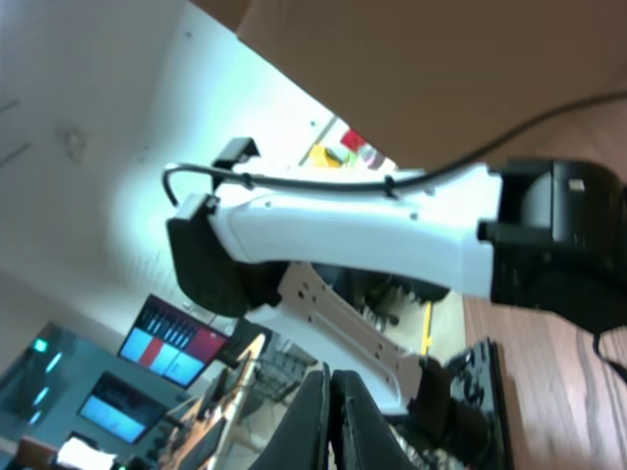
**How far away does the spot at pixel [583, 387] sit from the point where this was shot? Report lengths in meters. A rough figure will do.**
About 0.44 m

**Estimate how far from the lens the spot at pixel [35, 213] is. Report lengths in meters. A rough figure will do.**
About 3.45 m

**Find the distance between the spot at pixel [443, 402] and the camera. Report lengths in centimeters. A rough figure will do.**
About 44 cm

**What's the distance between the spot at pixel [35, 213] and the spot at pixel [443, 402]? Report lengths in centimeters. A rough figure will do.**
About 382 cm

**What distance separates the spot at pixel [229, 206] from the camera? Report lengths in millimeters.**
About 278 mm

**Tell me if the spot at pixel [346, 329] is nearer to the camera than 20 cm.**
No

